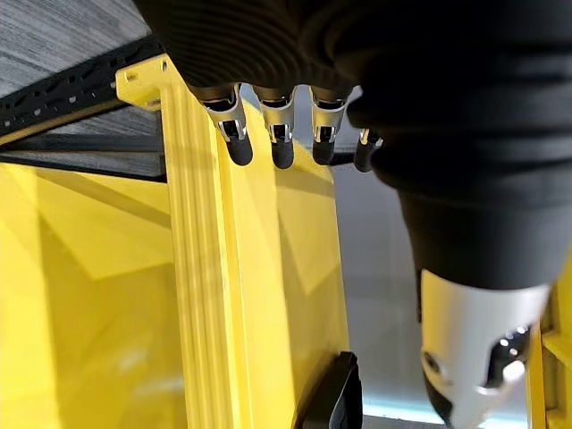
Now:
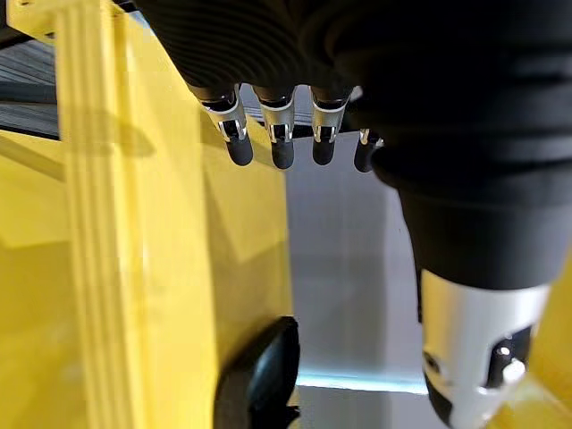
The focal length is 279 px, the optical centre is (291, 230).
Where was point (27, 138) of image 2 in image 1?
[109, 179]
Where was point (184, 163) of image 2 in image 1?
[264, 208]
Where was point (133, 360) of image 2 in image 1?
[234, 406]
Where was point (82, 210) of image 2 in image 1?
[188, 262]
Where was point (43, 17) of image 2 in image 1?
[150, 89]
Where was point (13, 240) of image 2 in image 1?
[98, 273]
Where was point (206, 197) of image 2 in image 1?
[280, 236]
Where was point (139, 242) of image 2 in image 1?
[237, 291]
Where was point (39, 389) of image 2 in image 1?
[117, 412]
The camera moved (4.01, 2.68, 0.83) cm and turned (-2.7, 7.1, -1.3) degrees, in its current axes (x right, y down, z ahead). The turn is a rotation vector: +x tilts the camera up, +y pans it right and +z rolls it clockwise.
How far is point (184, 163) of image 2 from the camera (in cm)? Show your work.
In image 1: (264, 208)
Lens distortion: small
Corrected for the turn = (264, 208) rotated by (2.7, -7.1, 1.3) degrees = (229, 193)
Shift in x = 229 - 184 = 45 px
Pixels from centre = 229 - 291 = -62 px
Depth = (focal length × move right - pixels from centre × move ahead) / shift = (279 × 4.01 - (-62) × 0.83) / 45 = (1118.79 - (-51.46)) / 45 = 1170.25 / 45 = 26.0 cm
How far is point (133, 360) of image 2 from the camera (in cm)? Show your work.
In image 1: (234, 406)
Lens distortion: small
Corrected for the turn = (234, 406) rotated by (2.7, -7.1, 1.3) degrees = (195, 392)
Shift in x = 195 - 133 = 62 px
Pixels from centre = 195 - 291 = -96 px
Depth = (focal length × move right - pixels from centre × move ahead) / shift = (279 × 4.01 - (-96) × 0.83) / 62 = (1118.79 - (-79.68)) / 62 = 1198.47 / 62 = 19.3 cm
